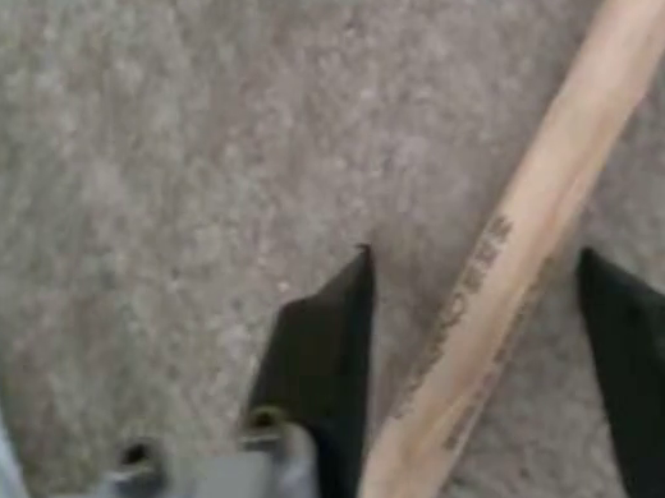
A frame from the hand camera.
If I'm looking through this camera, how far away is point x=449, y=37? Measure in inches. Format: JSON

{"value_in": 4.8}

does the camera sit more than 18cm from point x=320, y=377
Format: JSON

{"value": false}

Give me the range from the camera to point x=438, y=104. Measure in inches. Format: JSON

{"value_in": 4.9}

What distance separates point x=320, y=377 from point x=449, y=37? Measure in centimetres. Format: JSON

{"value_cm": 6.1}

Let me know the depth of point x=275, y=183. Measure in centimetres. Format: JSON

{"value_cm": 13.2}

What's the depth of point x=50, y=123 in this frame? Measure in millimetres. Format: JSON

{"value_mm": 145}

